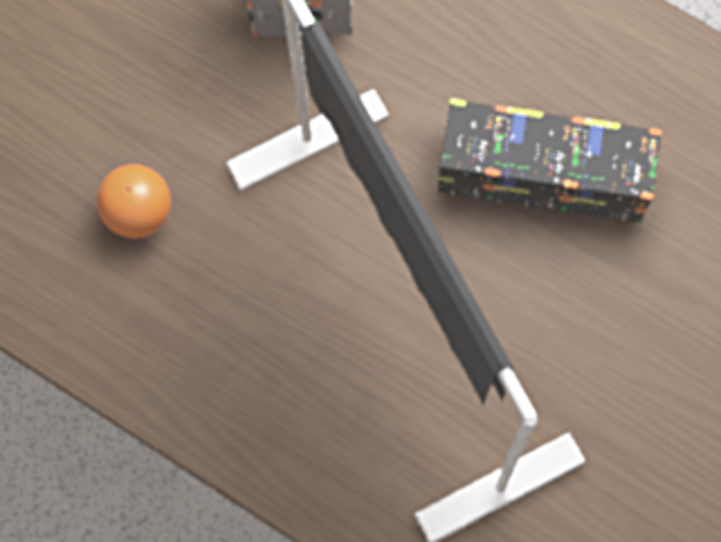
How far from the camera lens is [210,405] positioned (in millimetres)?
1465

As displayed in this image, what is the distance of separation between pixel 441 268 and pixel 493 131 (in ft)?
1.12

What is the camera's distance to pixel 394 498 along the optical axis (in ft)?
4.71

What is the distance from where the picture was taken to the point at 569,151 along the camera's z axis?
1458 mm

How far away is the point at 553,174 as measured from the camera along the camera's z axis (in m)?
1.45

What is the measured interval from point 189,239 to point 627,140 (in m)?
0.42

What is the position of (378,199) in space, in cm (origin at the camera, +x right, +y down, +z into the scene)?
(1.4, -5.6, 124.2)

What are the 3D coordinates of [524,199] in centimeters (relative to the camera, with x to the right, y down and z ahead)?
(15.5, -6.8, 149.9)

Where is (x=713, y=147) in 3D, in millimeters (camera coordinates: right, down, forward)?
(340, -119, 1531)

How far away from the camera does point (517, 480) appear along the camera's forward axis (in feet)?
4.68

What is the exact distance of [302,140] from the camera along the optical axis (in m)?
1.53

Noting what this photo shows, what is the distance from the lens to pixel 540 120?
146.7 cm

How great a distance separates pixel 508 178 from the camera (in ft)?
4.78

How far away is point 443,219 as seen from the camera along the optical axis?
1.51m
